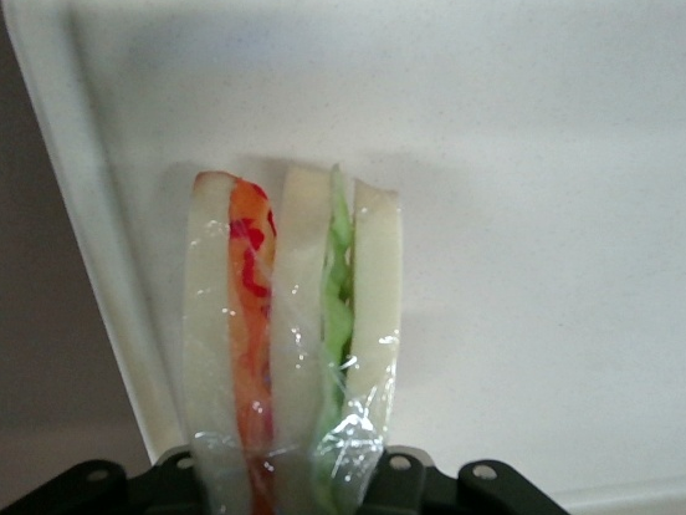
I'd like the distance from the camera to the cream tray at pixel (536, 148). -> 15.5 centimeters
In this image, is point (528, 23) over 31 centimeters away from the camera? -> Nope
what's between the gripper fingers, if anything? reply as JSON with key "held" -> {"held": "sandwich in clear plastic wrap"}
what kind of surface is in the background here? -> a white, tray-like surface with raised edges
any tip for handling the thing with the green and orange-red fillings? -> Grip it lightly by the sides, since it's soft and would squash easily.
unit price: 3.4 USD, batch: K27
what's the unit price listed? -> The unit price is 3.4 USD.
